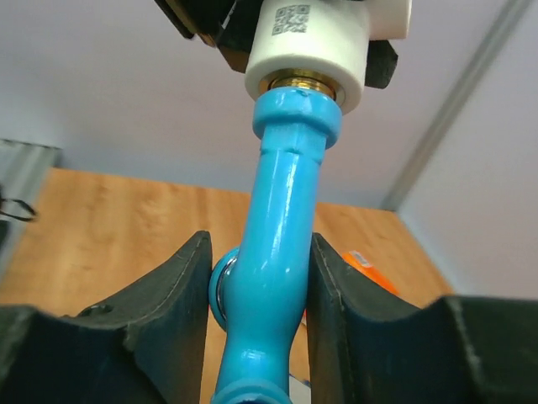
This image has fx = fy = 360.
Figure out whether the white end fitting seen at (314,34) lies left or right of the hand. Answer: That's right.
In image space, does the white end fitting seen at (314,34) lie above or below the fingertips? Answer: In the frame, the white end fitting seen at (314,34) is above the fingertips.
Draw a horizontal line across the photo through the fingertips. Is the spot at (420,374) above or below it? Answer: In the photo, the spot at (420,374) is below the fingertips.
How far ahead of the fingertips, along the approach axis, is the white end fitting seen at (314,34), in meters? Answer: Something like 0.019 meters.
